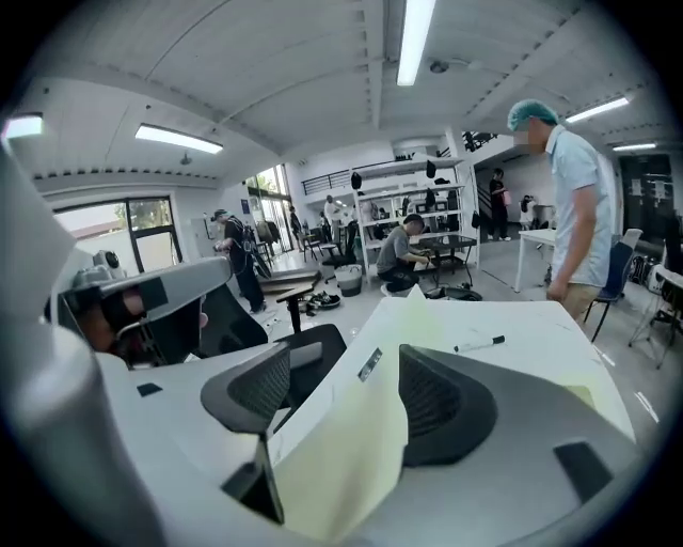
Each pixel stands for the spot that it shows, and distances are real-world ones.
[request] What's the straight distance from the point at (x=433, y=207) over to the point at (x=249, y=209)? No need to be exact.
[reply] 5.0 meters.
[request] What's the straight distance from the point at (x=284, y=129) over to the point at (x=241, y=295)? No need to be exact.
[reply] 3.4 meters.
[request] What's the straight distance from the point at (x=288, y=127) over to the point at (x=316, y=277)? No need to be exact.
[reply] 2.8 meters.
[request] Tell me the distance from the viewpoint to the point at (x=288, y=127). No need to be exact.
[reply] 2.1 meters.
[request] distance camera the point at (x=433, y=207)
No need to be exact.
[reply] 2.3 meters.
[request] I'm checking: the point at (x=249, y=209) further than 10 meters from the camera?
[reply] No.
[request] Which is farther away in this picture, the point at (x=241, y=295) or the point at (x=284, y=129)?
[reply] The point at (x=241, y=295).
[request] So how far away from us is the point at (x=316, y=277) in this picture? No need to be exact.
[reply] 3.3 meters.
